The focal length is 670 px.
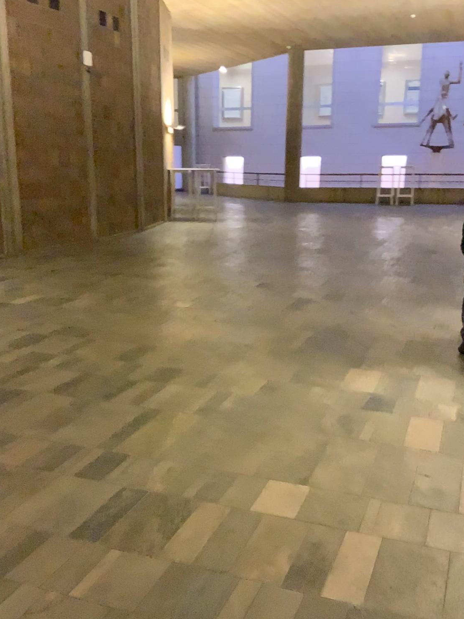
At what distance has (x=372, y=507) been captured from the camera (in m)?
2.82

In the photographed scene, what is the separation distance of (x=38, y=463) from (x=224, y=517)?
1018 mm

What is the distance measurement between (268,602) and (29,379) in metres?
2.61

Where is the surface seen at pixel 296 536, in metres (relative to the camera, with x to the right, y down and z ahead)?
(0.25, 0.89, 2.61)

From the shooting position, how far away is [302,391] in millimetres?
4163

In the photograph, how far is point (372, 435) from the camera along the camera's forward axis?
355cm

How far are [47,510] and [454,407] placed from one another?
2.42 meters

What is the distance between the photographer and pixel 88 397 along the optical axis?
4.05m

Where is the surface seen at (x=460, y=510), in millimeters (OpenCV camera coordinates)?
(958, 847, 2797)

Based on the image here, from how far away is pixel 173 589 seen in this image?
227 centimetres

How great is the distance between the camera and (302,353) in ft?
15.9

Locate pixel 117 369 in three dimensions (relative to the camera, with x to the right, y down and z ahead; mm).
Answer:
(-778, 408, 4526)

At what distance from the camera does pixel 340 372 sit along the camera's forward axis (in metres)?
4.48

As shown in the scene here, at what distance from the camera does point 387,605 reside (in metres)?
2.19

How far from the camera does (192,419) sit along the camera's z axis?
12.3 ft
